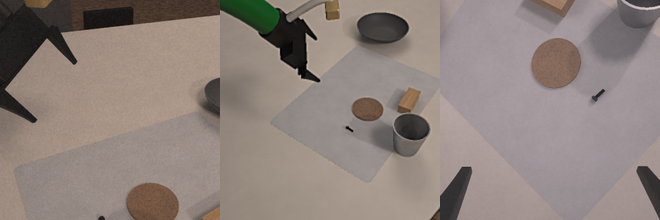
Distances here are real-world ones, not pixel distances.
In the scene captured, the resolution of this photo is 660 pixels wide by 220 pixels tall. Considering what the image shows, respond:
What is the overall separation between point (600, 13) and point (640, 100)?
0.160m

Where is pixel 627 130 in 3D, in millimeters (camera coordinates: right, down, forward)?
(122, 32, 335)

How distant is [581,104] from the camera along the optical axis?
0.355 metres

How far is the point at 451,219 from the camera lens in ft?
0.332

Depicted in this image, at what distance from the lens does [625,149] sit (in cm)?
33.4

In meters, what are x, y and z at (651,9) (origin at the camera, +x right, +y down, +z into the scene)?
(0.123, -0.123, 0.260)

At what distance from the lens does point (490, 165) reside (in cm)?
38.8

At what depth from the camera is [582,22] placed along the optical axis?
36.3cm

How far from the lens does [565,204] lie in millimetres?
351

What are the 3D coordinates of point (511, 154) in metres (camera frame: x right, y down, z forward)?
(-0.072, 0.082, 0.379)

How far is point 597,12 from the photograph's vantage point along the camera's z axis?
0.358m

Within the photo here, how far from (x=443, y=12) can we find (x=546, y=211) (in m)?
0.450

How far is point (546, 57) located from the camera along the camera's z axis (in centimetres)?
37.0

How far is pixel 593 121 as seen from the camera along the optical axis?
0.349m
